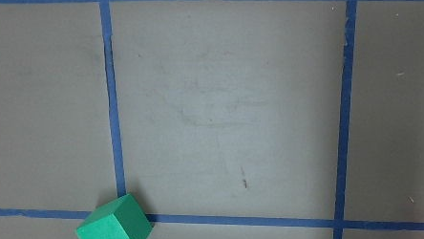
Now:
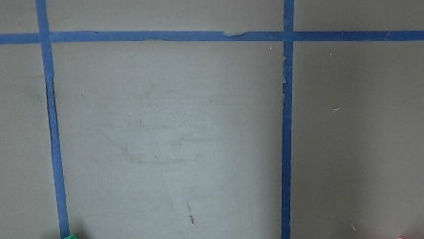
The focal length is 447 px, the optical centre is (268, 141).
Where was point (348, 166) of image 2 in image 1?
[408, 135]
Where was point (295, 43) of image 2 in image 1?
[359, 3]
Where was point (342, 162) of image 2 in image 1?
[402, 130]
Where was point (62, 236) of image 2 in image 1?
[119, 195]
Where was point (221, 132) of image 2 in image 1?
[277, 96]
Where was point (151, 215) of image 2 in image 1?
[205, 178]
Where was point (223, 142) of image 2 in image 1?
[279, 107]
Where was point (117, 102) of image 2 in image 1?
[174, 63]
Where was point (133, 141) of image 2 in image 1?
[188, 102]
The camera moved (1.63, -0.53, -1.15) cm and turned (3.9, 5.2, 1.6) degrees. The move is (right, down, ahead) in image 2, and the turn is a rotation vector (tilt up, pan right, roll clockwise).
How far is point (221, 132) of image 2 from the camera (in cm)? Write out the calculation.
Same point in image 1: (277, 96)
Lens distortion: small
Without the rotation = (277, 96) rotated by (-3.9, -5.2, -1.6) degrees = (236, 127)
Parallax in x = 236 - 221 = 15 px
Pixels from centre = 236 - 268 = -32 px
Depth = (focal length × move right - pixels from centre × move ahead) / parallax = (447 × 1.63 - (-32) × (-1.15)) / 15 = (728.61 - 36.8) / 15 = 691.81 / 15 = 46.1 cm
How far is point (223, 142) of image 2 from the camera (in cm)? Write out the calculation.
Same point in image 1: (279, 107)
Lens distortion: small
Without the rotation = (279, 107) rotated by (-3.9, -5.2, -1.6) degrees = (238, 138)
Parallax in x = 238 - 223 = 15 px
Pixels from centre = 238 - 268 = -30 px
Depth = (focal length × move right - pixels from centre × move ahead) / parallax = (447 × 1.63 - (-30) × (-1.15)) / 15 = (728.61 - 34.5) / 15 = 694.11 / 15 = 46.3 cm
